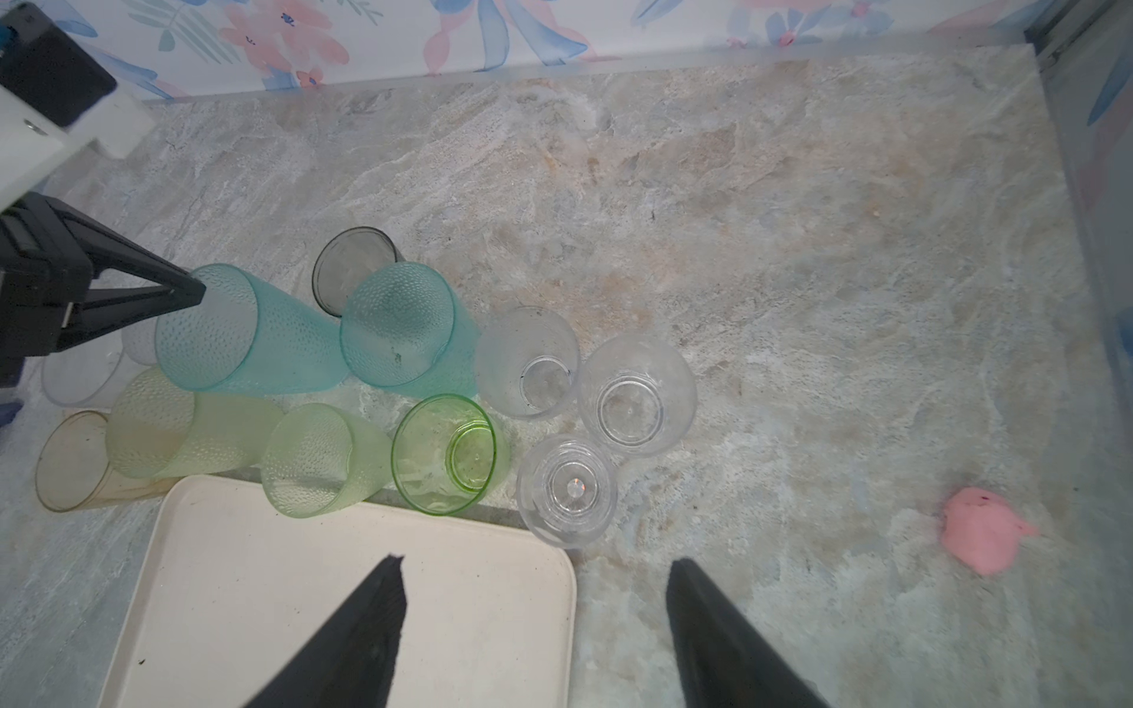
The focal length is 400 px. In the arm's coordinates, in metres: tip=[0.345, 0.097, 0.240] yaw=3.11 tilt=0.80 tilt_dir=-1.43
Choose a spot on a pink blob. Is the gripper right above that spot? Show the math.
Pink blob: at (985, 529)
Spot straight below the gripper: (585, 519)
Offset right in the picture: about 0.245 m
Offset up in the picture: about -0.003 m
Picture right, in the arm's axes = (cos(yaw), sin(yaw)) = (cos(3.11), sin(3.11)) = (-1.000, 0.032)
Picture up, in the arm's axes = (-sin(yaw), cos(yaw)) = (-0.032, -1.000)
Move = offset right * picture right + offset up * picture up = 0.245 * (-1.000, 0.032) + (-0.003) * (-0.032, -1.000) = (-0.245, 0.011) m
Goal = tip + move = (0.345, 0.097) + (-0.245, 0.011) = (0.100, 0.108) m
Length of the move = sqrt((-0.245)^2 + 0.011^2) = 0.245 m
Lined up (within 0.02 m)? 0.245 >= 0.02, so no
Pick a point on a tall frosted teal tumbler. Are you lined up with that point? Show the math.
Tall frosted teal tumbler: at (411, 333)
Spot straight below the gripper: (585, 519)
Offset right in the picture: about -0.105 m
Offset up in the picture: about 0.113 m
Picture right, in the arm's axes = (cos(yaw), sin(yaw)) = (cos(3.11), sin(3.11)) = (-1.000, 0.032)
Picture up, in the arm's axes = (-sin(yaw), cos(yaw)) = (-0.032, -1.000)
Move = offset right * picture right + offset up * picture up = -0.105 * (-1.000, 0.032) + 0.113 * (-0.032, -1.000) = (0.101, -0.116) m
Goal = tip + move = (0.345, 0.097) + (0.101, -0.116) = (0.446, -0.019) m
Length of the move = sqrt(0.101^2 + (-0.116)^2) = 0.154 m
Lined up (within 0.02 m)? 0.154 >= 0.02, so no
